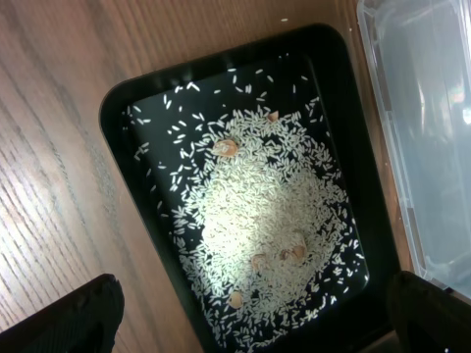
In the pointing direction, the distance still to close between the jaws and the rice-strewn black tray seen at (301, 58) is 22.4 cm.
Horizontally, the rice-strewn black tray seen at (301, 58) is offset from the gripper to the right.
